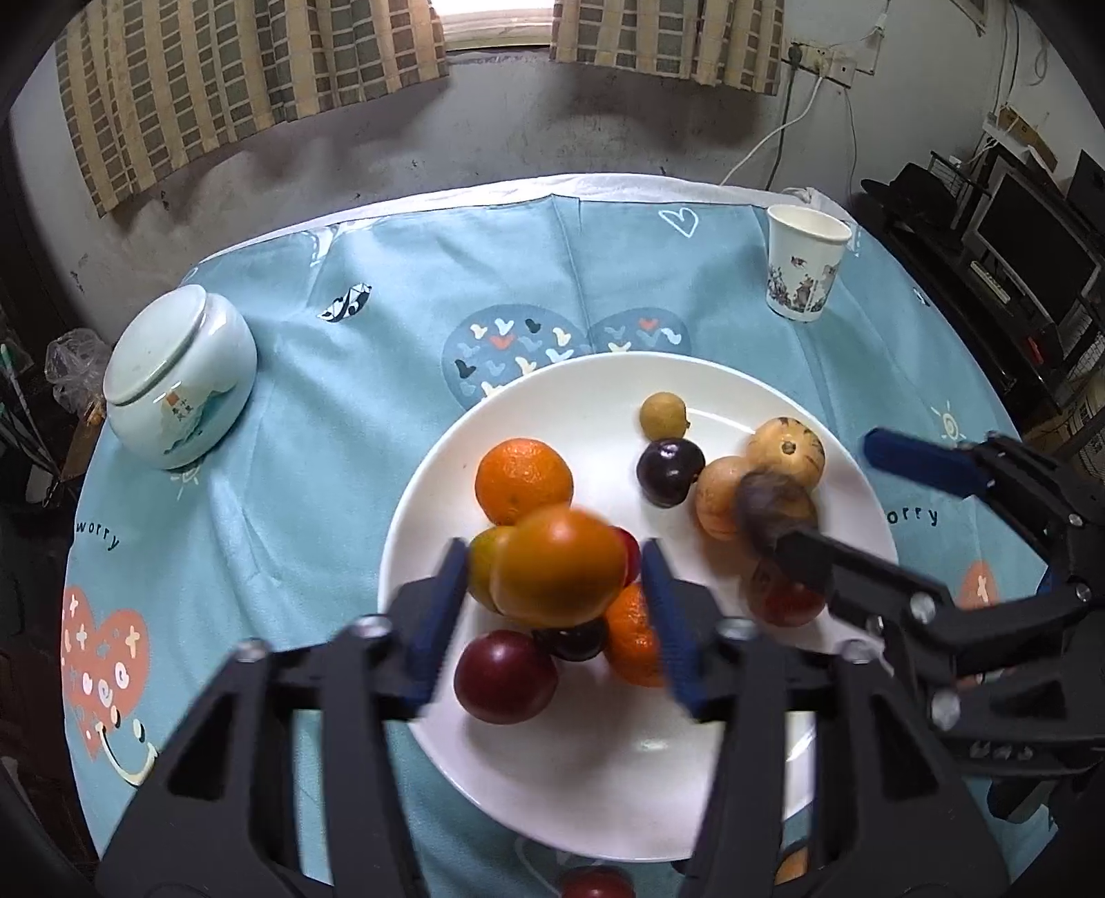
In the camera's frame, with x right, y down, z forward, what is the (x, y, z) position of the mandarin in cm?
(-1.2, 1.8, 18.0)

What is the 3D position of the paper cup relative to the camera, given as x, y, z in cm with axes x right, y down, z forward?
(19.0, -13.0, 25.8)

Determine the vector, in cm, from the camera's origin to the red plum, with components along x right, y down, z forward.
(-1.7, 8.6, 13.5)

